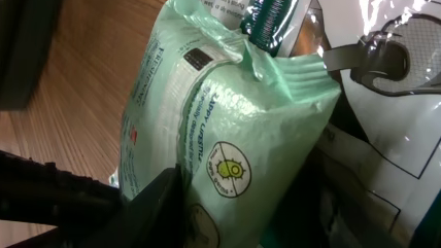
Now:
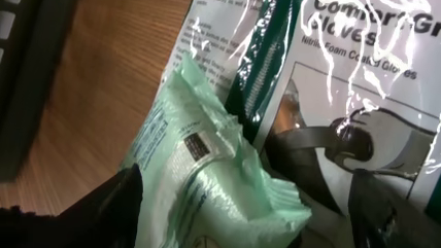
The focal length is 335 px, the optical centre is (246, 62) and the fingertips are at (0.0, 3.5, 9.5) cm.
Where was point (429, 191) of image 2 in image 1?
out of view
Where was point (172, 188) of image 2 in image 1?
[174, 109]
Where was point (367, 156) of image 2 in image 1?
[401, 74]
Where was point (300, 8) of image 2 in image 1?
out of view
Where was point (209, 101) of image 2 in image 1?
[208, 24]
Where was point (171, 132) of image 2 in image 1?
[168, 55]
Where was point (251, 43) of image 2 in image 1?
out of view
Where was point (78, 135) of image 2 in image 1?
[87, 64]
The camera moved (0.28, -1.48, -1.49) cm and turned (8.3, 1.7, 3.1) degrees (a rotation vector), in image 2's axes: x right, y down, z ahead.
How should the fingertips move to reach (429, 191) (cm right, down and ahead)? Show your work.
Match in image 1: out of view, so can't triangulate
Depth by eye ~ 8.3 cm
Right of the camera = (x - centre x) * depth / focal length = (429 - 246) * 8.3 / 335 = 4.5 cm
Down from the camera = (y - centre y) * depth / focal length = (191 - 62) * 8.3 / 335 = 3.2 cm
Offset = (right, down, depth) - fingertips = (4.5, 3.2, 8.3) - (0.0, 3.5, 9.5) = (4.5, -0.3, -1.2) cm
Would the fingertips close on that exact spot? maybe
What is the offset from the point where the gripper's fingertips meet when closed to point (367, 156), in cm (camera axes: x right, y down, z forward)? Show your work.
Match in image 1: (401, 74)
Lens distortion: small
Without the rotation = (401, 74) rotated by (-8.3, -1.7, -3.1) degrees = (393, 114)
Shift in y = 114 - 156 = -42 px
Pixels from centre = 114 - 62 = 52 px
Depth = (focal length * move down - pixels from centre * move ahead) / shift = (335 * (-1.48) - 52 * (-1.49)) / (-42) = (-495.8 - (-77.48)) / (-42) = -418.32 / (-42) = 10.0 cm
Right of the camera = (x - centre x) * depth / focal length = (367 - 246) * 10.0 / 335 = 3.6 cm
Down from the camera = (y - centre y) * depth / focal length = (156 - 62) * 10.0 / 335 = 2.8 cm
Offset = (right, down, depth) - fingertips = (3.6, 2.8, 10.0) - (0.0, 3.5, 9.5) = (3.6, -0.7, 0.5) cm
Would the fingertips close on that exact spot? maybe
